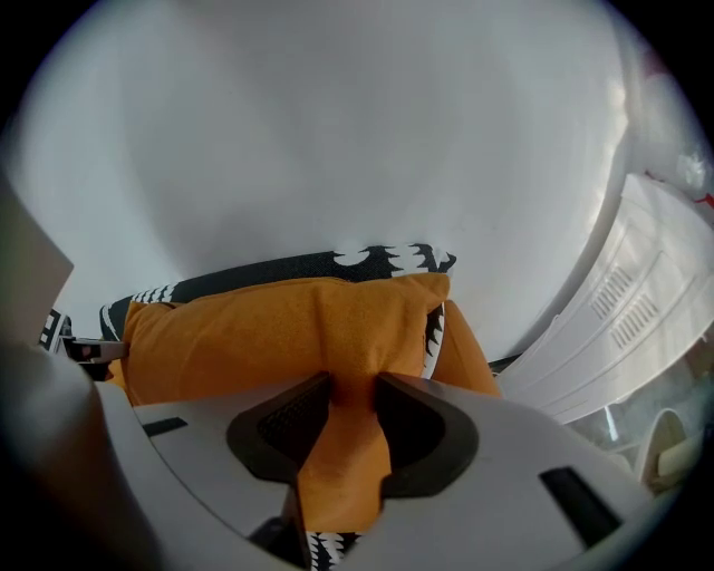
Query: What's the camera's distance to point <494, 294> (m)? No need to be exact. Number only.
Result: 0.29
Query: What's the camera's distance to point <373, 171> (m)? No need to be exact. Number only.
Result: 0.17
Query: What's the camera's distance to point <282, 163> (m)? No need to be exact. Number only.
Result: 0.16
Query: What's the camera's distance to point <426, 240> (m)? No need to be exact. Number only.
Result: 0.22
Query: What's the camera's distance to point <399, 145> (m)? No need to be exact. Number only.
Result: 0.15
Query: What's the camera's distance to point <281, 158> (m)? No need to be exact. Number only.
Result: 0.15
